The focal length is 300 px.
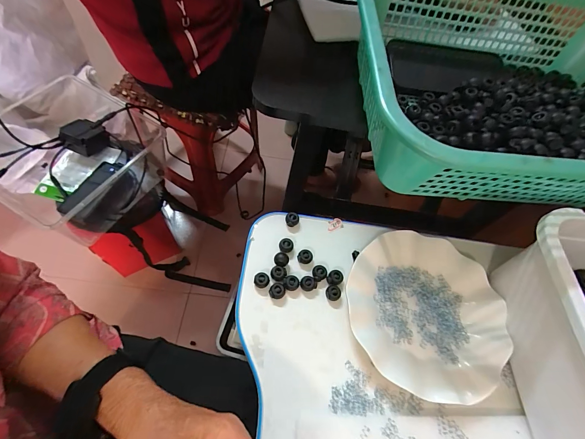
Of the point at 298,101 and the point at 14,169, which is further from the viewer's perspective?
the point at 14,169

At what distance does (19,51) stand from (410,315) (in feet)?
4.343

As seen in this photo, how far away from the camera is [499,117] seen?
1.122 ft

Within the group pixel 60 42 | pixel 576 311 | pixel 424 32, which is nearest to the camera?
pixel 576 311

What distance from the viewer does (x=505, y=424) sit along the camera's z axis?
311 mm

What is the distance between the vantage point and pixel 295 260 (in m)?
0.373

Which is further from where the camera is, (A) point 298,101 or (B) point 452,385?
(A) point 298,101

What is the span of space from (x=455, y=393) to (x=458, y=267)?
14.6cm

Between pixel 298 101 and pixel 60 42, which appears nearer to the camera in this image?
pixel 298 101

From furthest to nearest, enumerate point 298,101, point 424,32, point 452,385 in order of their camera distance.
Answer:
point 424,32 > point 298,101 > point 452,385

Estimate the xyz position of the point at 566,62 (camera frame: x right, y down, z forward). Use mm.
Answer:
(392, -225, 429)

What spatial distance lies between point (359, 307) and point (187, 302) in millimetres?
775

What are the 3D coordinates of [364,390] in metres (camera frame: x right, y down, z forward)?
(0.075, 0.178, 0.313)

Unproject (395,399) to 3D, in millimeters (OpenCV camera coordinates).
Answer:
(107, 188, 314)

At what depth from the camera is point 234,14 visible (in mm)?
636

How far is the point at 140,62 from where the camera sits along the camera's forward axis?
2.017 feet

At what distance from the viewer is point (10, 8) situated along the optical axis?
0.885 m

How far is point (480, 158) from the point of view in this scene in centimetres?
21.7

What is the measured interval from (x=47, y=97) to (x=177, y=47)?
0.844m

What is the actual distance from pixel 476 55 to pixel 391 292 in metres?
0.370

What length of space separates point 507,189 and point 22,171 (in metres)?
1.301

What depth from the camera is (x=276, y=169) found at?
1.338 meters

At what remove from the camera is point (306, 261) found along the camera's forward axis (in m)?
0.367
